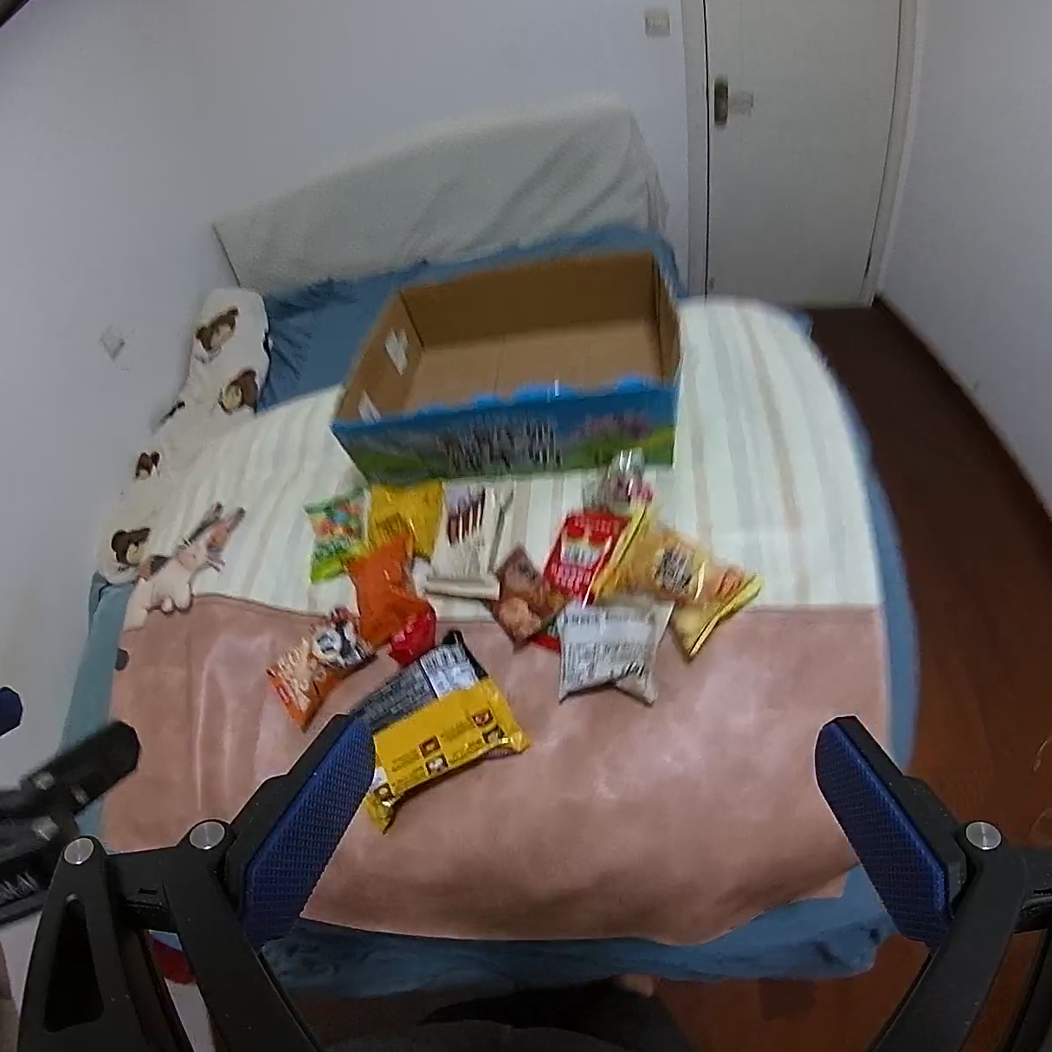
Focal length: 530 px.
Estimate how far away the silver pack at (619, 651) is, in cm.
41.8
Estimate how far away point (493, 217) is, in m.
1.58
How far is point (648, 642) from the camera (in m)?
0.41
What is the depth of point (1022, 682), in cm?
107.1
